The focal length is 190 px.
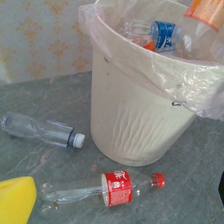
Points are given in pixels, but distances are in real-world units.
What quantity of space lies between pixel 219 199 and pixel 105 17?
1.541ft

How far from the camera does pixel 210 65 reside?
0.732 ft

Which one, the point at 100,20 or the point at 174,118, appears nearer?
the point at 100,20

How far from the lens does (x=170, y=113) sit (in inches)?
11.30

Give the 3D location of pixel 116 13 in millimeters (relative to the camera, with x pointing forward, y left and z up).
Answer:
(374, -9, 196)

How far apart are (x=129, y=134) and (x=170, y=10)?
11.44 inches

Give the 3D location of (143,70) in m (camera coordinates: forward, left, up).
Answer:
(0.236, -0.041, 0.053)

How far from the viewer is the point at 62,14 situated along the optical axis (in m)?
0.503

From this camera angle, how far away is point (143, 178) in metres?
0.383

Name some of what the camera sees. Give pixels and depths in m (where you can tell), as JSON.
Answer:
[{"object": "red-labelled bottle", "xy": [117, 188], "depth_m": 0.344}, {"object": "clear white-capped bottle", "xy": [41, 132]}, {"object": "grey table", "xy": [212, 154], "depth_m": 0.508}]

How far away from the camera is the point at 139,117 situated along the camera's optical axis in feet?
0.996

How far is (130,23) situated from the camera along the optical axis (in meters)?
0.355

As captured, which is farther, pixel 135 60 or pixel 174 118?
pixel 174 118

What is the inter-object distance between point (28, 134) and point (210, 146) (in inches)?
19.02

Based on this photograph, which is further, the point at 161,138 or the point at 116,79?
the point at 161,138

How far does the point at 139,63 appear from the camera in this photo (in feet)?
0.761

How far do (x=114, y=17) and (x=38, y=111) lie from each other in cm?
31.0

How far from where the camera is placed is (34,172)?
402mm
